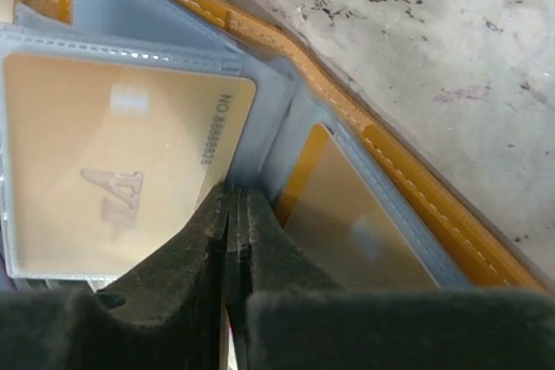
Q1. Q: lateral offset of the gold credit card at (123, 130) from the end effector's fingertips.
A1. Left by 2.6 centimetres

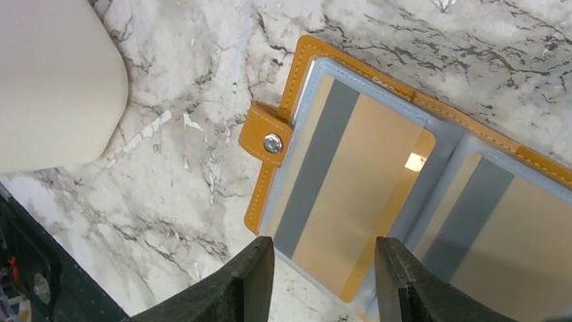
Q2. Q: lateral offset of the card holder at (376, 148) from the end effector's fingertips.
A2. Right by 2.0 centimetres

